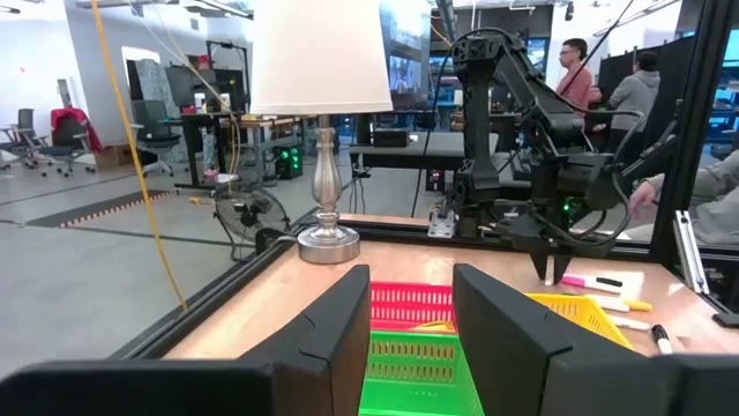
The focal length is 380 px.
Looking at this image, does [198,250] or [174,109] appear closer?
[198,250]

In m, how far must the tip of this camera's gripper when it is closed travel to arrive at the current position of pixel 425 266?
0.68

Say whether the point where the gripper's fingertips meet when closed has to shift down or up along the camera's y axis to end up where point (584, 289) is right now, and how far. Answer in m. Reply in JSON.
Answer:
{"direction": "down", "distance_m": 0.121}

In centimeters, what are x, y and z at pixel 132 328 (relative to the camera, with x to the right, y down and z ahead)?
(-129.1, 62.7, 198.7)

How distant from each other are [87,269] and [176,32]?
3.99m

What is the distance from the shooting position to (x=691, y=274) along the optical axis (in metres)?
0.63

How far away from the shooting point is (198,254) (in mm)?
2939

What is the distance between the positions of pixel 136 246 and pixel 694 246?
11.562 ft

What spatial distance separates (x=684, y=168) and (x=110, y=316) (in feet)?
8.52

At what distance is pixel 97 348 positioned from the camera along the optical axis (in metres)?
1.83

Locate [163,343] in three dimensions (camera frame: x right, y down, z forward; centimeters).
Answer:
(-27.9, 17.6, 49.4)

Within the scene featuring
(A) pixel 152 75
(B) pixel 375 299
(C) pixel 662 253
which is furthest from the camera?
(A) pixel 152 75

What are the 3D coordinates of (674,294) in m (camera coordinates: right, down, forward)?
(0.523, 0.142, 0.640)

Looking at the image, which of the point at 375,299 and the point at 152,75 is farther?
the point at 152,75

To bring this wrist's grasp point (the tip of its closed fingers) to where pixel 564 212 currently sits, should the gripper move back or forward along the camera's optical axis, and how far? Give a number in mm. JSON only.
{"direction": "forward", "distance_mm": 432}

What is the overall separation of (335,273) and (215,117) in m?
4.06

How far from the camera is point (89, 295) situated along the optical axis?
2340 millimetres

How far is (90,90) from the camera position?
16.928 feet

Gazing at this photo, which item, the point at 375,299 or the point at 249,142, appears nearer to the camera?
the point at 375,299

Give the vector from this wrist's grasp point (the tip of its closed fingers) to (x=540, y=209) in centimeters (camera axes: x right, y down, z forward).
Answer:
(24.3, -2.2, 45.2)

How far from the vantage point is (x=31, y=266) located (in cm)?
275.0

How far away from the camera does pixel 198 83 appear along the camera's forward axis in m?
4.32

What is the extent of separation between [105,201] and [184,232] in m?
1.66

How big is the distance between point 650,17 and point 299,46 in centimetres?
511.0

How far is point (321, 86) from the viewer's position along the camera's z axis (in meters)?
0.67

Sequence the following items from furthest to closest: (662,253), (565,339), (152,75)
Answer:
(152,75) → (662,253) → (565,339)

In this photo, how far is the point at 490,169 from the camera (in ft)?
2.24
